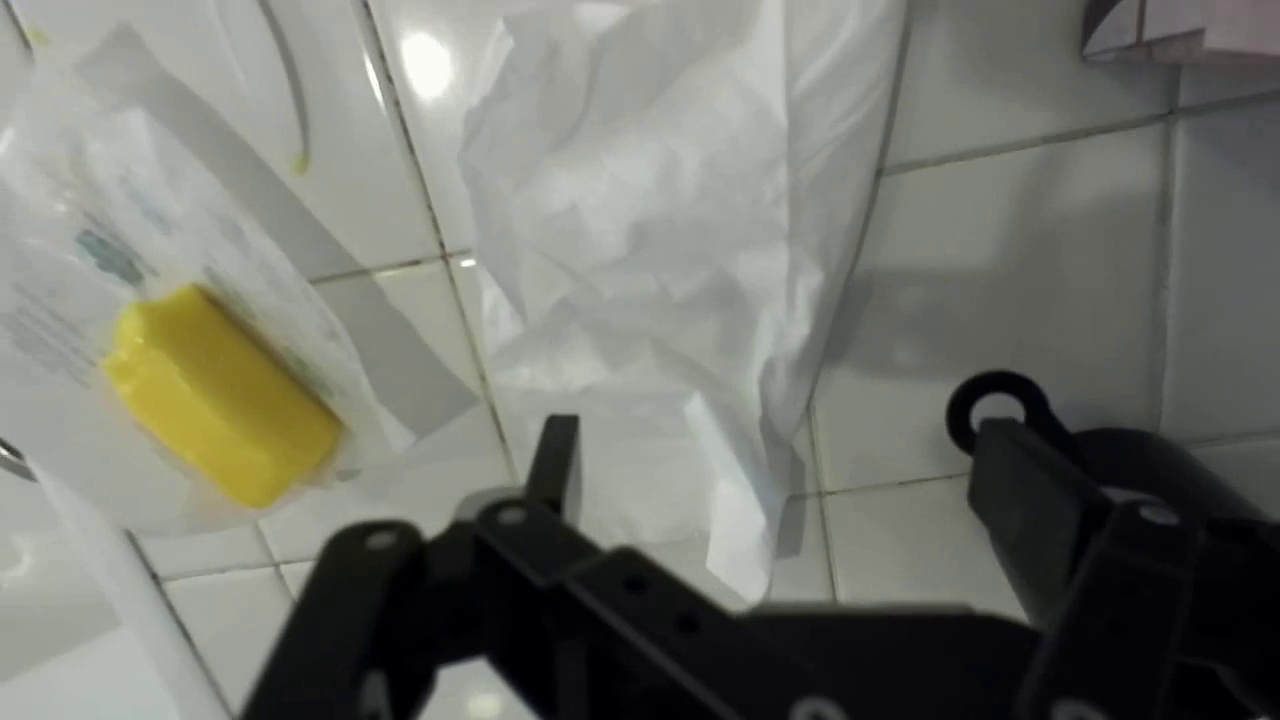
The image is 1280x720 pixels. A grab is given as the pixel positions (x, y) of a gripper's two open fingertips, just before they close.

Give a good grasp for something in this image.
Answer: [[677, 496], [814, 487]]

